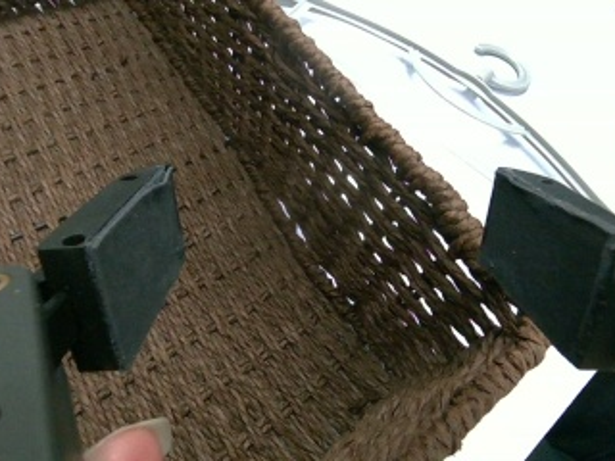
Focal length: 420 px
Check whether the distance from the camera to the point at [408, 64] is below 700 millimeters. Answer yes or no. yes
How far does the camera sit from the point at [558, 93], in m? 0.387 meters
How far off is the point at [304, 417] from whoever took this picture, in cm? 20.5 centimeters
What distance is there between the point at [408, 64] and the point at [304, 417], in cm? 30.1 centimeters
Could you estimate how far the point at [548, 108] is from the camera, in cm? 37.3 centimeters
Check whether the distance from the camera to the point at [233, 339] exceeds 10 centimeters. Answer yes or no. yes
